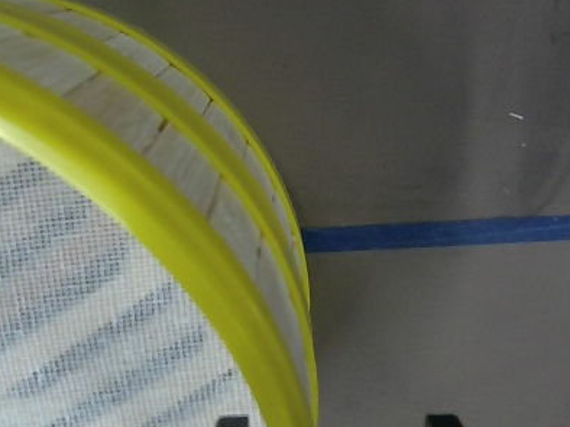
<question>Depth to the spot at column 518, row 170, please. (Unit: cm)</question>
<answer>23.7</answer>
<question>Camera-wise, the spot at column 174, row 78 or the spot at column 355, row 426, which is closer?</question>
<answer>spot at column 174, row 78</answer>
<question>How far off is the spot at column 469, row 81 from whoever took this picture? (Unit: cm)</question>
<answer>22.6</answer>
